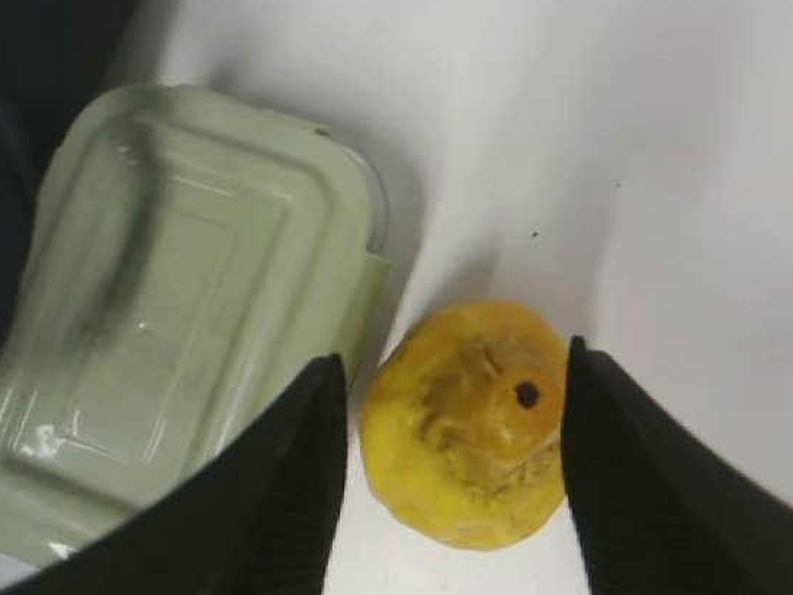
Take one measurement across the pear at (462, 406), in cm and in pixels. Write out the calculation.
Real span ≈ 7.1 cm
Opposite edges: (460, 547), (465, 303)
Span in the image = sqrt((465 - 460)^2 + (547 - 303)^2) = 244 px
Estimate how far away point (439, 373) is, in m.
0.198
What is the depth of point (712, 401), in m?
0.246
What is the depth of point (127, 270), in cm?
21.1
